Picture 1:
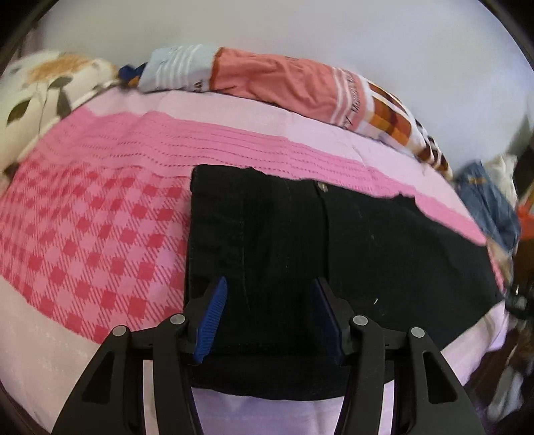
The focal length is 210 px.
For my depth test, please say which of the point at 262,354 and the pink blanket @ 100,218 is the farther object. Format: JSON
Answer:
{"estimate": "pink blanket @ 100,218"}
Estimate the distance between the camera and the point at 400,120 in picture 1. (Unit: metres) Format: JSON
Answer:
{"estimate_m": 0.408}
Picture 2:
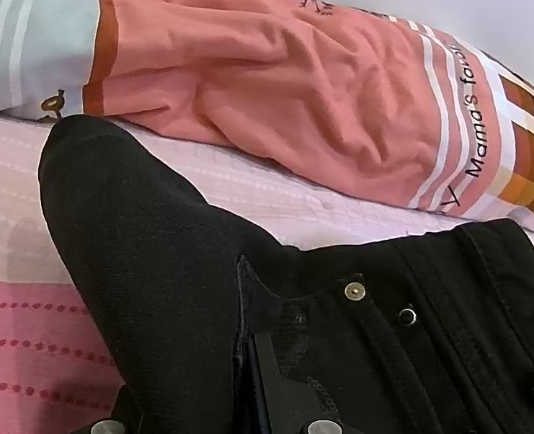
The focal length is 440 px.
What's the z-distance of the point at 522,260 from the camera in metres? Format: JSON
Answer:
{"estimate_m": 0.201}
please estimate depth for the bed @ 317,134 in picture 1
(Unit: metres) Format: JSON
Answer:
{"estimate_m": 0.345}
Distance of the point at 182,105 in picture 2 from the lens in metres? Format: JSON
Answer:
{"estimate_m": 0.311}
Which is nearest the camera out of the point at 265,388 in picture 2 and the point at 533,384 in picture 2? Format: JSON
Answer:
{"estimate": "point at 265,388 in picture 2"}
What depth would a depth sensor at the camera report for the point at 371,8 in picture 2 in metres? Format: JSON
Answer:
{"estimate_m": 0.426}
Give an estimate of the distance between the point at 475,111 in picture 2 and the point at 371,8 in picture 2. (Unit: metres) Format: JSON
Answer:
{"estimate_m": 0.156}
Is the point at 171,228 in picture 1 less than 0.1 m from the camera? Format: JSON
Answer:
{"estimate": false}
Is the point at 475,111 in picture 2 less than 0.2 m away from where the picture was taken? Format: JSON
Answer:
{"estimate": false}
